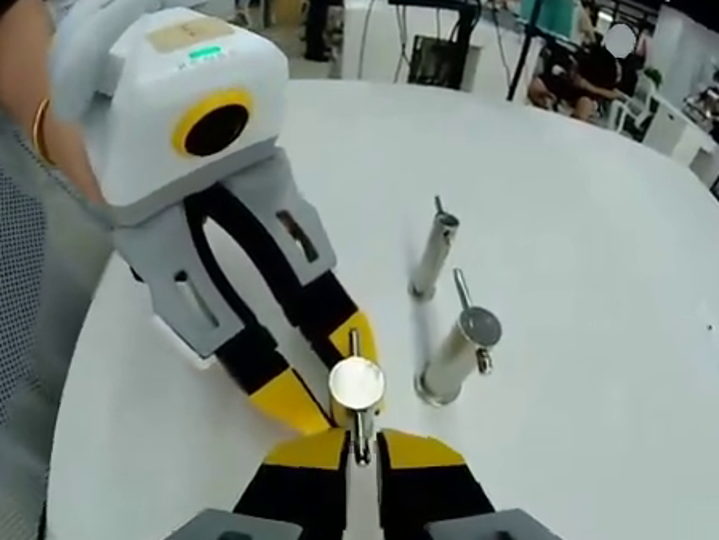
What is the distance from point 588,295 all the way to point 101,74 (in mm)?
327

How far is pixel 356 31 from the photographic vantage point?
1.613 meters

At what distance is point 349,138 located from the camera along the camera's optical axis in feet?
1.152

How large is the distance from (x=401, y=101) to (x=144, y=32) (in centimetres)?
42.7

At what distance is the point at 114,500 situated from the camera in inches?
4.42

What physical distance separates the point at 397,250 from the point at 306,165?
0.432ft

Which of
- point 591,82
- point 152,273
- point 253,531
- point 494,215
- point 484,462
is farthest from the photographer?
point 591,82

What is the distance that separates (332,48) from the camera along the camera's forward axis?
10.101 ft

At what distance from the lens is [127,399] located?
152mm

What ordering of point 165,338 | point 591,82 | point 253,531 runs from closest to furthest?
point 253,531 < point 165,338 < point 591,82

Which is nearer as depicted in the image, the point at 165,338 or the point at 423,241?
the point at 165,338

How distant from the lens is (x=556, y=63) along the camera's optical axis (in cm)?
183.3

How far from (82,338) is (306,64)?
3.403 metres

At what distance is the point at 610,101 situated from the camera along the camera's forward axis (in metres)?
1.642

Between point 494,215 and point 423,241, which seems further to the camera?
point 494,215

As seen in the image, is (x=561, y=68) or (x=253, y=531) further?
(x=561, y=68)

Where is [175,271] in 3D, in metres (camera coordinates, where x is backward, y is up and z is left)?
(-0.117, 0.000, 0.071)

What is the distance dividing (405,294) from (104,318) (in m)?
0.210

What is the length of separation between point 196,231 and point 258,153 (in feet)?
0.136

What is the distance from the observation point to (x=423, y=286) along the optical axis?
20.9cm

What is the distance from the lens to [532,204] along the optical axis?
0.308 metres

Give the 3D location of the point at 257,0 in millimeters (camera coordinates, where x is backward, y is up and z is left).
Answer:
(-3442, 3758, 1366)

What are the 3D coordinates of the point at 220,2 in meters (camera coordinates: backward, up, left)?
(-2.834, 3.209, 1.605)
